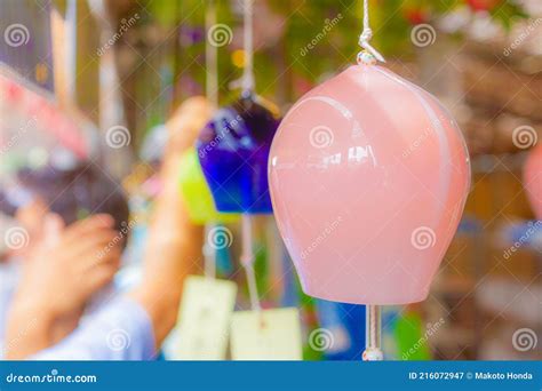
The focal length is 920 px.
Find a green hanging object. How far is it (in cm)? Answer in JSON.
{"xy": [199, 192], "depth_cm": 57.9}
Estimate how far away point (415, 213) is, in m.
0.459
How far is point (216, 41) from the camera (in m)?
0.588
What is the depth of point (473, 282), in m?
0.589
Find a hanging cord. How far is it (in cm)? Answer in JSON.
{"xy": [249, 261], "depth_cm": 59.1}
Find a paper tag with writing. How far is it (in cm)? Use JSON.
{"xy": [205, 319], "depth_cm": 59.2}
